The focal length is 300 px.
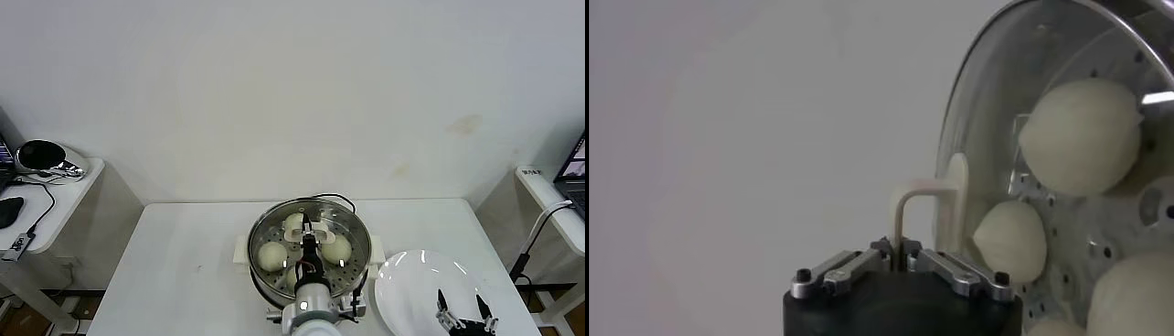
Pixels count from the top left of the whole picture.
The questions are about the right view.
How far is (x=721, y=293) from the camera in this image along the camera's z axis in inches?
20.00

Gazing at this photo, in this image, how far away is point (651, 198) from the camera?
1.552ft

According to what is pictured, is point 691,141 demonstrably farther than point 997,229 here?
Yes

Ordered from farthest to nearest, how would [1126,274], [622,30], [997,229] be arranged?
1. [622,30]
2. [997,229]
3. [1126,274]

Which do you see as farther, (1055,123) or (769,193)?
(769,193)

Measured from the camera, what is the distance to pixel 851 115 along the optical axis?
0.48 metres

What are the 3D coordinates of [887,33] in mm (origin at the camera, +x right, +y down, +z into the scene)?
(7, -213, 469)

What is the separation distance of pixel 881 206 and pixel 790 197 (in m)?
0.15

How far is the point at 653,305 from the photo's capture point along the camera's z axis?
0.50 m

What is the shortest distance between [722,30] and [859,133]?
25.7cm

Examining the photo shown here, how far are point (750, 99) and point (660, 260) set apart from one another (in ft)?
1.01

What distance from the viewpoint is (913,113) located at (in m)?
0.49

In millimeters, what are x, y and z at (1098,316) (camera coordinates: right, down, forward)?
(107, 73, 148)

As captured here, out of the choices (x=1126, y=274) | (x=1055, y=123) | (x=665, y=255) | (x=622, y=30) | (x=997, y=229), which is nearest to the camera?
(x=1126, y=274)

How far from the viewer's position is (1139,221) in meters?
0.18

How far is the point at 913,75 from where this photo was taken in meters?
0.48

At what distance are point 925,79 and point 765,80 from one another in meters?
0.25

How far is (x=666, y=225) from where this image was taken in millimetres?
481

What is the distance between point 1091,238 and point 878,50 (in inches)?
15.09

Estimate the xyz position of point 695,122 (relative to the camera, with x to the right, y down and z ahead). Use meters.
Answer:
(-0.290, -0.072, 0.462)

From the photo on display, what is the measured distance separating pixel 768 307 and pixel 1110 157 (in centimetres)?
54.2

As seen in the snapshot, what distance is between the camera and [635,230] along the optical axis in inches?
18.86

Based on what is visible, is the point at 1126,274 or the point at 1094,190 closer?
the point at 1126,274
